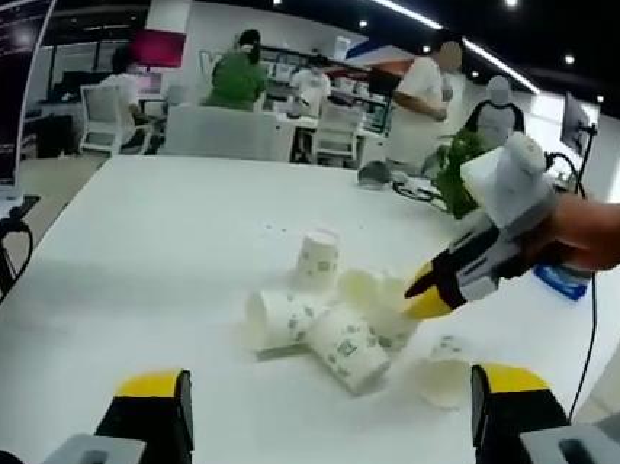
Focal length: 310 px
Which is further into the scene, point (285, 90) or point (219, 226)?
Point (285, 90).
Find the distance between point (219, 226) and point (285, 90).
Roughly 448 cm.
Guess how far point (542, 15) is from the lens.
Roughly 229 cm.
